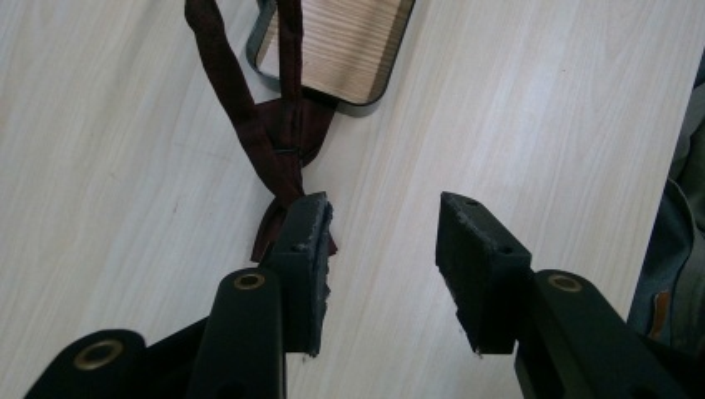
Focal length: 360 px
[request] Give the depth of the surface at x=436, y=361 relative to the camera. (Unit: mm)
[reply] 262 millimeters.
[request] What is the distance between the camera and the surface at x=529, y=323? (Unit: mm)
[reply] 71 millimeters.
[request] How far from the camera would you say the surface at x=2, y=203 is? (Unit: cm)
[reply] 26.0 centimeters.
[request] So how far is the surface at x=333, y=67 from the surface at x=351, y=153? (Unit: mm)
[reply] 64 millimeters.
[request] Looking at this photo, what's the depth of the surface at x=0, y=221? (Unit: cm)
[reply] 25.9 centimeters.
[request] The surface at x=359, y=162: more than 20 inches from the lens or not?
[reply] Nope.
